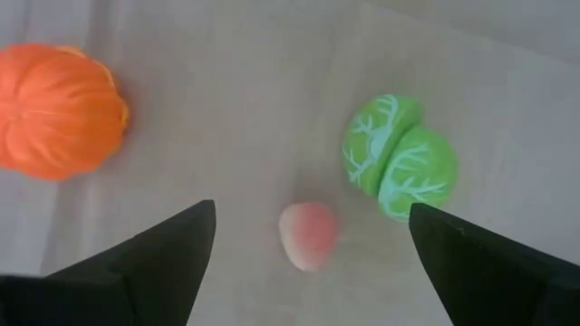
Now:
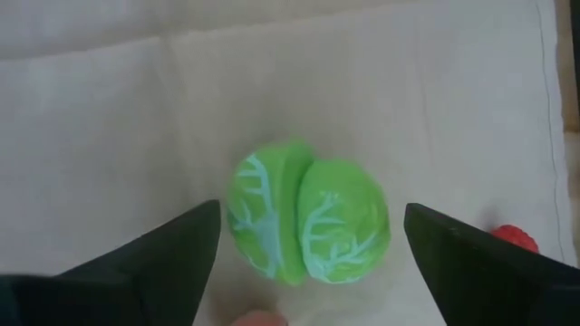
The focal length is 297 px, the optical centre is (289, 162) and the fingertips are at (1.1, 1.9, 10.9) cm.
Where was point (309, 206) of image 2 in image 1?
[407, 145]
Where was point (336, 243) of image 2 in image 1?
[413, 176]
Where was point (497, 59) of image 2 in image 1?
out of view
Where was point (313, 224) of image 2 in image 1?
[403, 157]
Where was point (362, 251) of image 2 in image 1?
[427, 191]
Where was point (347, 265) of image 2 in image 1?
[410, 198]
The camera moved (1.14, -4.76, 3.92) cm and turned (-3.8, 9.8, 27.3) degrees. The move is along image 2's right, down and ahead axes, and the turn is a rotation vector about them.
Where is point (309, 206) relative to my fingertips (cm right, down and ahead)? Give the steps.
In image 1: (407, 145)
Lens distortion: small
Corrected for the turn = (407, 145) rotated by (3.8, -9.8, -27.3) degrees = (330, 88)
Parallax in y = 88 - 206 = -118 px
Pixels from centre = 88 - 162 = -74 px
Depth = (focal length · move down - pixels from centre · move ahead) / parallax = (297 · (-4.76) - (-74) · 3.92) / (-118) = (-1413.72 - (-290.08)) / (-118) = -1123.64 / (-118) = 9.5 cm
Right of the camera = (x - centre x) · depth / focal length = (309 - 289) · 9.5 / 297 = 0.6 cm
Down from the camera = (y - centre y) · depth / focal length = (206 - 162) · 9.5 / 297 = 1.4 cm
Offset = (right, down, depth) - fingertips = (0.6, 1.4, 9.5) - (1.1, 1.9, 10.9) = (-0.5, -0.5, -1.4) cm
If I closed now, would that point be between the fingertips? yes
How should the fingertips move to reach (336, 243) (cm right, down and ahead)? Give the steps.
In image 1: (413, 176)
Lens distortion: small
Corrected for the turn = (413, 176) rotated by (3.8, -9.8, -27.3) degrees = (348, 113)
Parallax in y = 113 - 243 = -130 px
Pixels from centre = 113 - 162 = -49 px
Depth = (focal length · move down - pixels from centre · move ahead) / parallax = (297 · (-4.76) - (-49) · 3.92) / (-130) = (-1413.72 - (-192.08)) / (-130) = -1221.64 / (-130) = 9.4 cm
Right of the camera = (x - centre x) · depth / focal length = (336 - 289) · 9.4 / 297 = 1.5 cm
Down from the camera = (y - centre y) · depth / focal length = (243 - 162) · 9.4 / 297 = 2.6 cm
Offset = (right, down, depth) - fingertips = (1.5, 2.6, 9.4) - (1.1, 1.9, 10.9) = (0.4, 0.7, -1.5) cm
If I closed now, would that point be between the fingertips? yes
